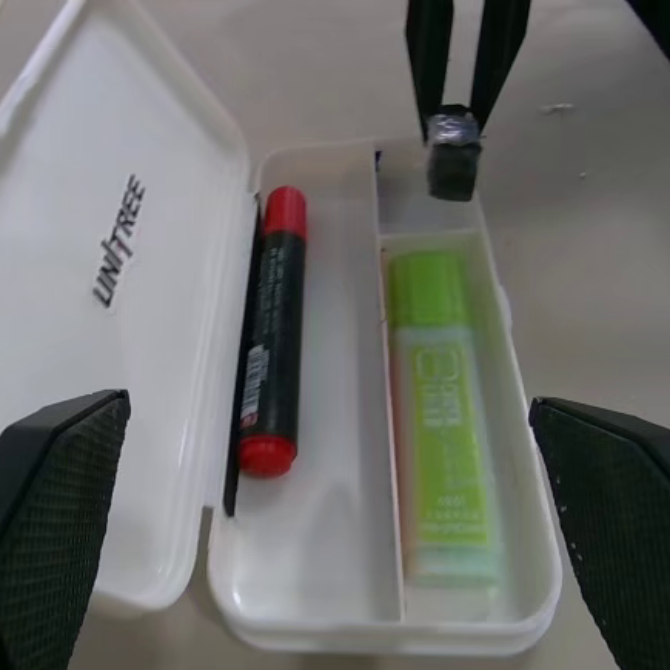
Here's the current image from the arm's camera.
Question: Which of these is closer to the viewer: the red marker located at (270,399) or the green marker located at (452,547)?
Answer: the green marker

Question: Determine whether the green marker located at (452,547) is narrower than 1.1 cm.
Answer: no

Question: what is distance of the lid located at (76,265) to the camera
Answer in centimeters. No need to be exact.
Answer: approx. 16 cm

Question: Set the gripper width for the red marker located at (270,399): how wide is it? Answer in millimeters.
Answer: approx. 17 mm

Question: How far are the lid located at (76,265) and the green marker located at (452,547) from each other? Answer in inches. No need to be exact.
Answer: approx. 5 in

